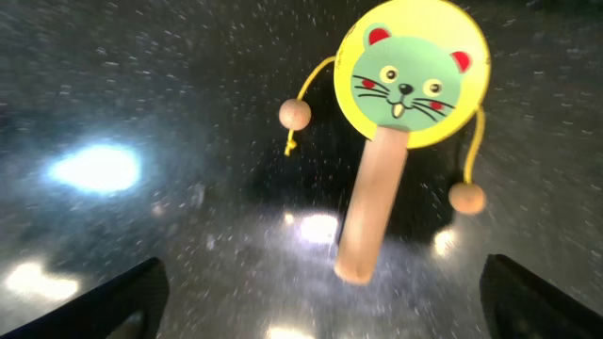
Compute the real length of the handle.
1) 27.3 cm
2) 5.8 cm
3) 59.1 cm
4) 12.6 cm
2

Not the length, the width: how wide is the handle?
1.5 cm

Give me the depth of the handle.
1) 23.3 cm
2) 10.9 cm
2

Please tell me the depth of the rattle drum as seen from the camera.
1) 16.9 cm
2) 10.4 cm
2

